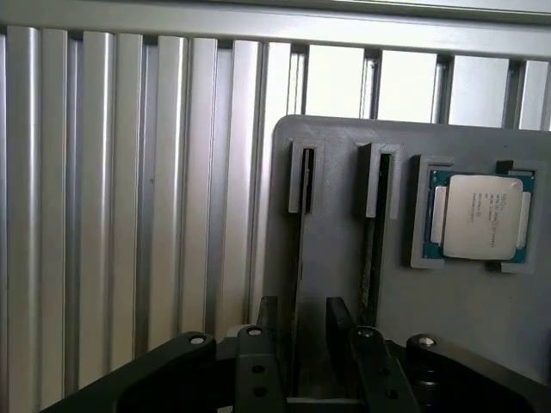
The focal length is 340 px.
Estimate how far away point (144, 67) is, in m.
0.185
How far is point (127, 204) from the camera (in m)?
0.188
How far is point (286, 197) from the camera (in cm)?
18.2
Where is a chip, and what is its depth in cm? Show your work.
Pixel: (482, 216)
Opposite edges: (427, 213), (528, 220)
Apparent size = sqrt((528 - 427)^2 + (220 - 213)^2) = 101 px
Physical size: about 5.1 cm
Distance from the camera = focal length * physical size / apparent size = 340 * 5.1 / 101 = 17.2 cm
